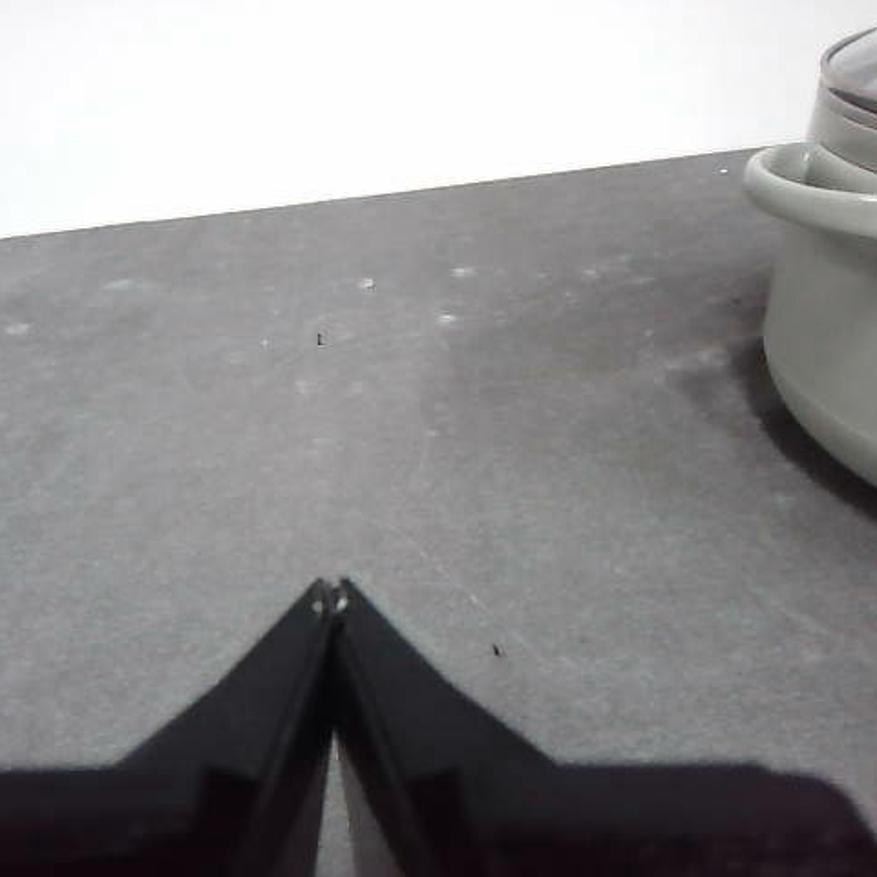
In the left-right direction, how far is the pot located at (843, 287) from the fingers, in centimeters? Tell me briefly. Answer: For the pot: 17.2cm to the right.
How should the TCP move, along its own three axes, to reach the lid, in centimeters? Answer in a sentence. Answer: Go 21.3cm to the right, 9.6cm up and 24.9cm forward.
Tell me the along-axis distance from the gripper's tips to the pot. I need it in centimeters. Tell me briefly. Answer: Roughly 16.6cm.
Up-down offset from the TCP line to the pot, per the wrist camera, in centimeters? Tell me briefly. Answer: Just 2.1cm up.
